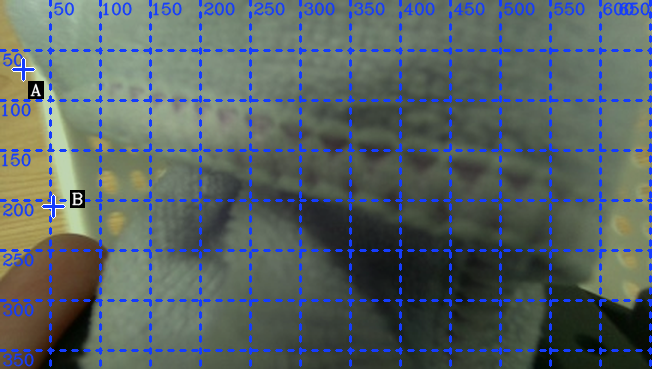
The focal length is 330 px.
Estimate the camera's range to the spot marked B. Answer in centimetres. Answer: 19.6 centimeters
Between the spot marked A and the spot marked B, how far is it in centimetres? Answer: 8.2 centimeters
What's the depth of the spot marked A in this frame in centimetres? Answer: 19.4 centimeters
